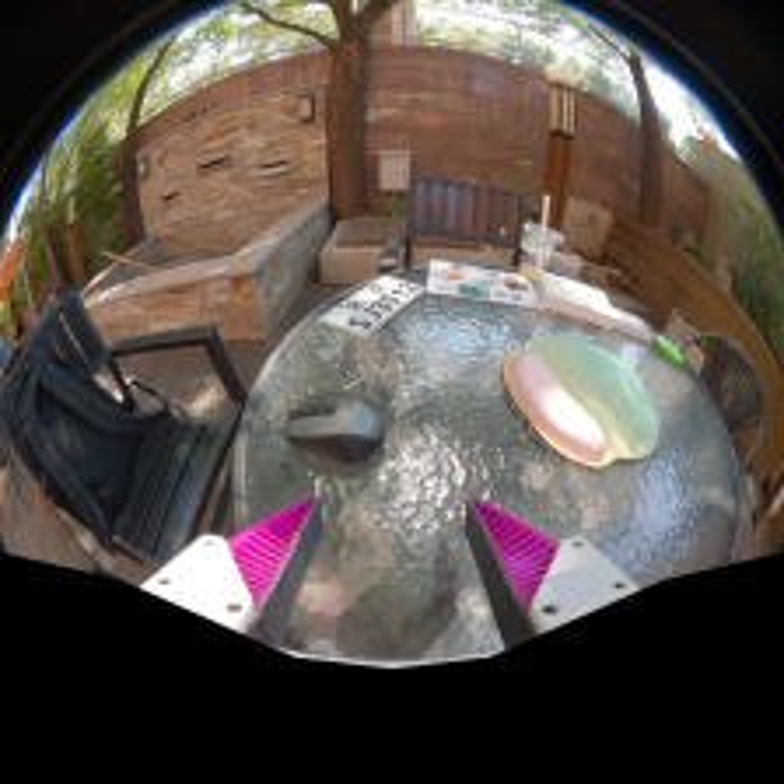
Question: 4 inches of clearance, enough for the mouse?
Answer: yes

